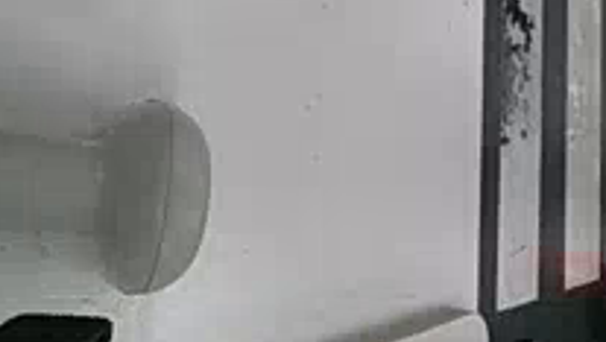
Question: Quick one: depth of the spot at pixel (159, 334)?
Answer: About 29.1 centimetres

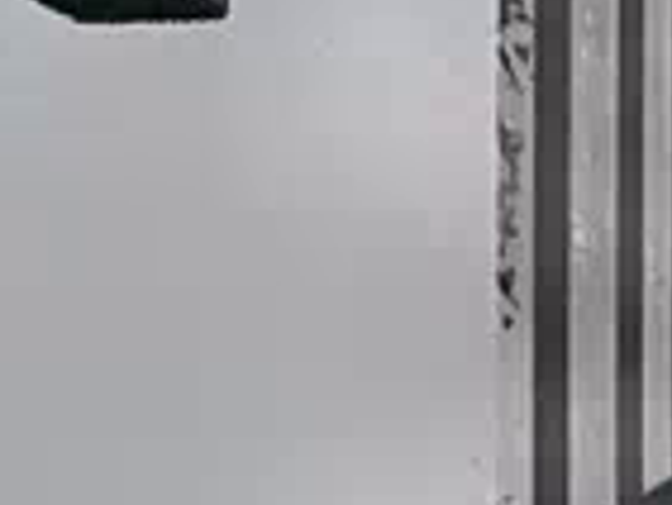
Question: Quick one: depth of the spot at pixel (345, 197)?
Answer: About 46.2 centimetres

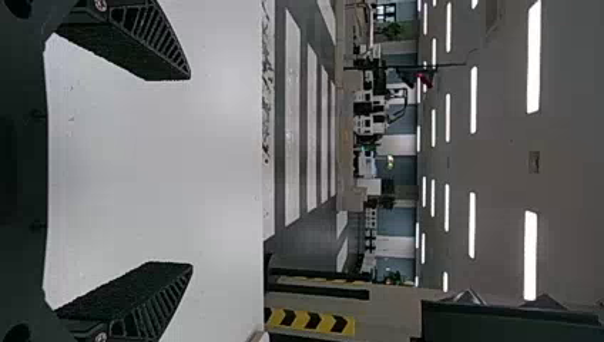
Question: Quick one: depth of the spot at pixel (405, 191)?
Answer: About 1162.9 centimetres

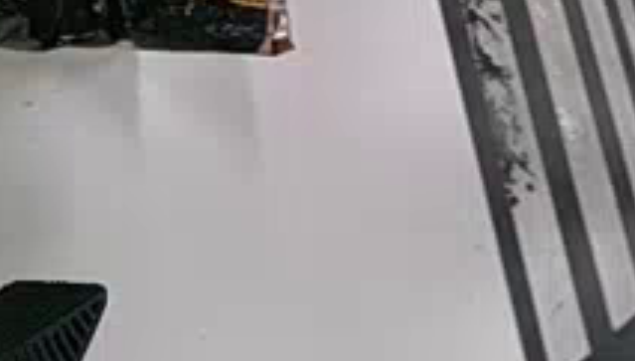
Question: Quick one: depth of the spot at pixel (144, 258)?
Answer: About 29.5 centimetres

